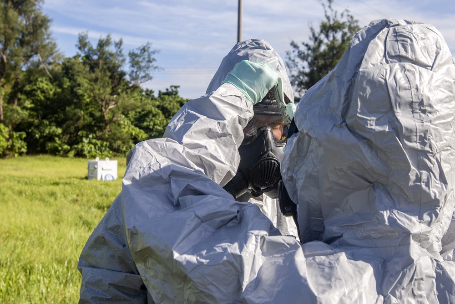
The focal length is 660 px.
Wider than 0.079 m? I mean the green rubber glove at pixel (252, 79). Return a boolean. true
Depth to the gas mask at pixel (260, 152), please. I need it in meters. about 1.4 m
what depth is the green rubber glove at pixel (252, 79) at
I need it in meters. about 1.3 m
